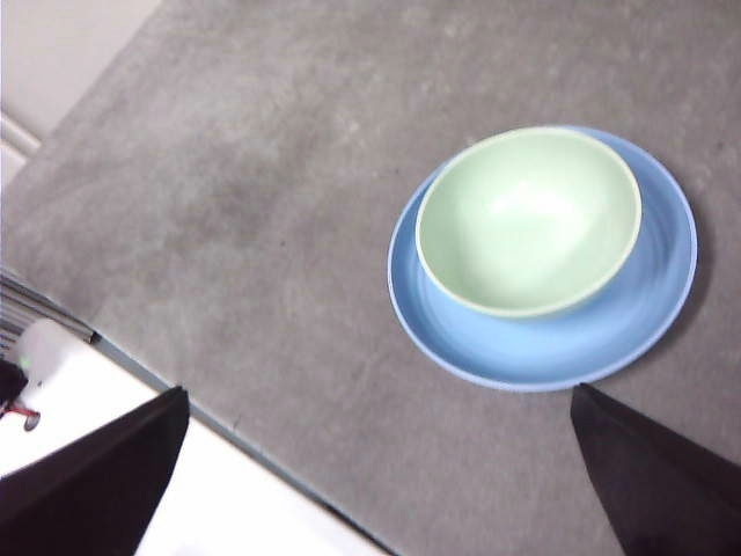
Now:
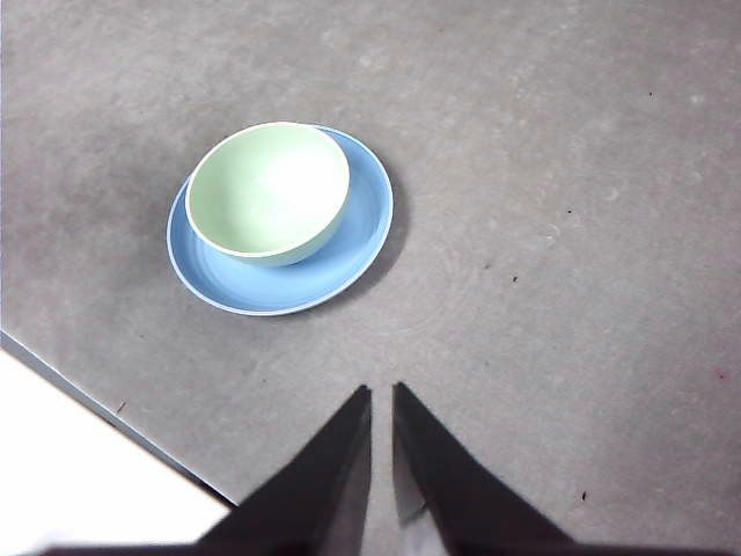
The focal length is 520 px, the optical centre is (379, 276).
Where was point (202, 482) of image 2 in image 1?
[320, 497]
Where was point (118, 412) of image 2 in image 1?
[234, 427]
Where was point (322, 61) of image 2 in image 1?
[405, 41]
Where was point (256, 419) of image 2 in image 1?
[370, 426]
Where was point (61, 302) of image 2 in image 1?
[178, 322]
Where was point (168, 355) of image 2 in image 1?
[277, 363]
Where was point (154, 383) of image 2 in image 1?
[266, 394]
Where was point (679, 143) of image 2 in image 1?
out of view
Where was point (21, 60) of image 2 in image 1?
[131, 105]
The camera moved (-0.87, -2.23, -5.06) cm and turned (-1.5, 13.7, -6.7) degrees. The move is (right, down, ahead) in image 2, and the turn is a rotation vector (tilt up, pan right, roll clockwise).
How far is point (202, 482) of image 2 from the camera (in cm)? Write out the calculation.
Same point in image 1: (320, 497)
Lens distortion: small
Without the rotation = (320, 497) rotated by (1.5, -13.7, 6.7) degrees = (163, 478)
Shift in x = 163 - 202 = -39 px
Pixels from centre = 163 - 379 = -216 px
Depth = (focal length * move right - pixels from centre * move ahead) / shift = (520 * (-0.87) - (-216) * (-5.06)) / (-39) = (-452.4 - 1092.96) / (-39) = -1545.36 / (-39) = 39.6 cm
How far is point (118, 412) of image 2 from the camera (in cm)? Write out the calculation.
Same point in image 1: (234, 427)
Lens distortion: small
Without the rotation = (234, 427) rotated by (1.5, -13.7, 6.7) degrees = (71, 400)
Shift in x = 71 - 118 = -47 px
Pixels from centre = 71 - 379 = -308 px
Depth = (focal length * move right - pixels from centre * move ahead) / shift = (520 * (-0.87) - (-308) * (-5.06)) / (-47) = (-452.4 - 1558.48) / (-47) = -2010.88 / (-47) = 42.8 cm
